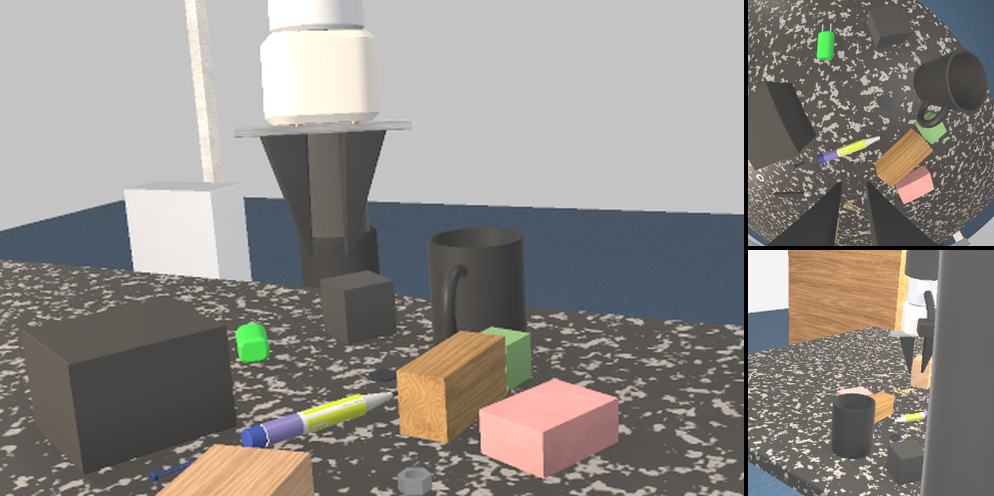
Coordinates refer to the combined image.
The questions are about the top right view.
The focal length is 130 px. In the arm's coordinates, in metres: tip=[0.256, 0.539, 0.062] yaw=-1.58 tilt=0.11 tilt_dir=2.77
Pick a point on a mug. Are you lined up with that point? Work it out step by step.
Mug: at (960, 84)
Spot straight below the gripper: (857, 144)
Offset right in the image: about 0.156 m
Offset up in the image: about 0.098 m
Image right, in the arm's axes = (cos(yaw), sin(yaw)) = (cos(-1.58), sin(-1.58)) = (-0.009, -1.000)
Image up, in the arm's axes = (-sin(yaw), cos(yaw)) = (1.000, -0.009)
Move = offset right * image right + offset up * image up = 0.156 * (-0.009, -1.000) + 0.098 * (1.000, -0.009) = (0.097, -0.157) m
Goal = tip + move = (0.256, 0.539) + (0.097, -0.157) = (0.353, 0.382) m
Distance to move = sqrt(0.097^2 + (-0.157)^2) = 0.185 m
Lined up (within 0.02 m)? 0.185 >= 0.02, so no
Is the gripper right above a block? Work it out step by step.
Block: at (902, 158)
Spot straight below the gripper: (857, 144)
Offset right in the image: about 0.063 m
Offset up in the image: about -0.009 m
Image right, in the arm's axes = (cos(yaw), sin(yaw)) = (cos(-1.58), sin(-1.58)) = (-0.009, -1.000)
Image up, in the arm's axes = (-sin(yaw), cos(yaw)) = (1.000, -0.009)
Move = offset right * image right + offset up * image up = 0.063 * (-0.009, -1.000) + (-0.009) * (1.000, -0.009) = (-0.010, -0.063) m
Goal = tip + move = (0.256, 0.539) + (-0.010, -0.063) = (0.246, 0.476) m
Distance to move = sqrt((-0.010)^2 + (-0.063)^2) = 0.064 m
Lined up (within 0.02 m)? 0.064 >= 0.02, so no
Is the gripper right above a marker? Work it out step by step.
Marker: at (847, 149)
Spot straight below the gripper: (857, 144)
Offset right in the image: about -0.015 m
Offset up in the image: about -0.008 m
Image right, in the arm's axes = (cos(yaw), sin(yaw)) = (cos(-1.58), sin(-1.58)) = (-0.009, -1.000)
Image up, in the arm's axes = (-sin(yaw), cos(yaw)) = (1.000, -0.009)
Move = offset right * image right + offset up * image up = -0.015 * (-0.009, -1.000) + (-0.008) * (1.000, -0.009) = (-0.008, 0.015) m
Goal = tip + move = (0.256, 0.539) + (-0.008, 0.015) = (0.248, 0.554) m
Distance to move = sqrt((-0.008)^2 + 0.015^2) = 0.017 m
Lined up (within 0.02 m)? 0.017 < 0.02, so yes
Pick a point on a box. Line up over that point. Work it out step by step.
Box: at (771, 124)
Spot straight below the gripper: (857, 144)
Offset right in the image: about -0.101 m
Offset up in the image: about 0.044 m
Image right, in the arm's axes = (cos(yaw), sin(yaw)) = (cos(-1.58), sin(-1.58)) = (-0.009, -1.000)
Image up, in the arm's axes = (-sin(yaw), cos(yaw)) = (1.000, -0.009)
Move = offset right * image right + offset up * image up = -0.101 * (-0.009, -1.000) + 0.044 * (1.000, -0.009) = (0.045, 0.101) m
Goal = tip + move = (0.256, 0.539) + (0.045, 0.101) = (0.301, 0.640) m
Distance to move = sqrt(0.045^2 + 0.101^2) = 0.111 m
Lined up before the move (within 0.02 m)? 0.111 >= 0.02, so no
